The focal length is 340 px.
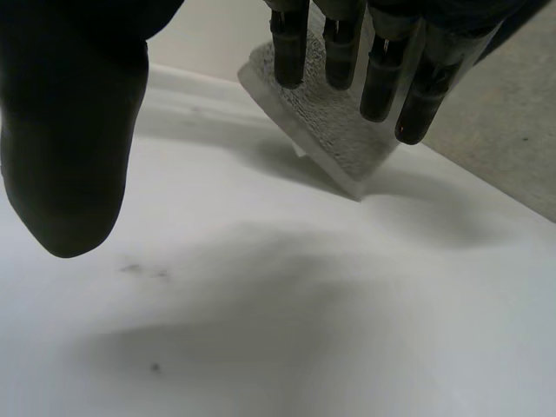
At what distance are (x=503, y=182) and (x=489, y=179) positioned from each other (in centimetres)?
2.6

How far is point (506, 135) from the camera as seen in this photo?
645 millimetres

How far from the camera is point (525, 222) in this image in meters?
0.530

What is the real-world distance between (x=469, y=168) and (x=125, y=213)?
68.4cm

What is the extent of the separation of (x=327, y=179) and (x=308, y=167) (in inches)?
1.18

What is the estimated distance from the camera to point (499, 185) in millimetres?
651

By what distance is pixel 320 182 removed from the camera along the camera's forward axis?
399 mm

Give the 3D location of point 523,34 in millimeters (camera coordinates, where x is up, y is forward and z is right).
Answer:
(317, 627, 459)

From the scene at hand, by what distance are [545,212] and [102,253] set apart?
0.689 meters

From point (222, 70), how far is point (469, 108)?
0.512m

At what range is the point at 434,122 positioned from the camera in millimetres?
771

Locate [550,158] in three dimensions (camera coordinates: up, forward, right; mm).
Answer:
(82, 587, 477)

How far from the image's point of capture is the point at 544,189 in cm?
59.3

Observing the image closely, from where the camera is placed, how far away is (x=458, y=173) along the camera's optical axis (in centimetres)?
66.5

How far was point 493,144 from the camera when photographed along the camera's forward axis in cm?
66.5

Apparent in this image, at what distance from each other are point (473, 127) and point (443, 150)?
76mm

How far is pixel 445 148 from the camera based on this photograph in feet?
2.456

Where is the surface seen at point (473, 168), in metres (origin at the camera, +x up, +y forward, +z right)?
(0.075, 0.696, 0.405)
